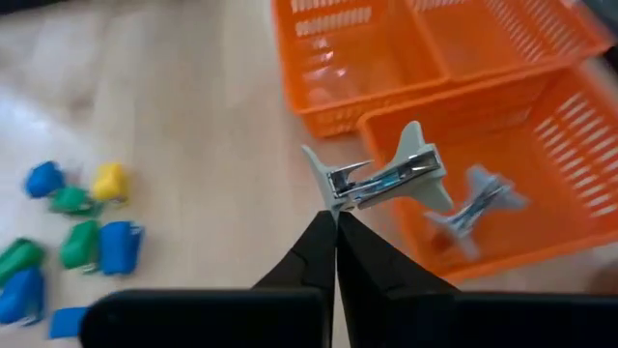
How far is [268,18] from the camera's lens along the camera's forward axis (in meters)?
0.350

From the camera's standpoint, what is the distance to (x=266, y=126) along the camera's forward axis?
28.3 centimetres

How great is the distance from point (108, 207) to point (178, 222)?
67 mm

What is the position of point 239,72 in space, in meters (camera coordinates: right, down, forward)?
(-0.068, -0.103, 0.317)

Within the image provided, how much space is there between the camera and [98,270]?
239 mm

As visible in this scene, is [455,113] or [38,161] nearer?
[455,113]

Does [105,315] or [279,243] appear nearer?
[105,315]

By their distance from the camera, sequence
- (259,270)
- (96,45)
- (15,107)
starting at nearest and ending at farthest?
1. (259,270)
2. (15,107)
3. (96,45)

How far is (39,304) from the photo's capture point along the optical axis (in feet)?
0.742

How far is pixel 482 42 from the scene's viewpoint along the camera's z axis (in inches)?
11.65

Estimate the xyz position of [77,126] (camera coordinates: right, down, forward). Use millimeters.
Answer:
(-231, -48, 312)

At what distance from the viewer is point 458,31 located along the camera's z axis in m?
0.306

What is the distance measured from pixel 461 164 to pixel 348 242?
0.192 metres

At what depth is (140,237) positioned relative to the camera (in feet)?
0.810

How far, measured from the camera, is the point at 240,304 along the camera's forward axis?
3.3cm

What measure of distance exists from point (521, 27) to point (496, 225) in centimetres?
18.4

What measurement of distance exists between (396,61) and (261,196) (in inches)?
6.91

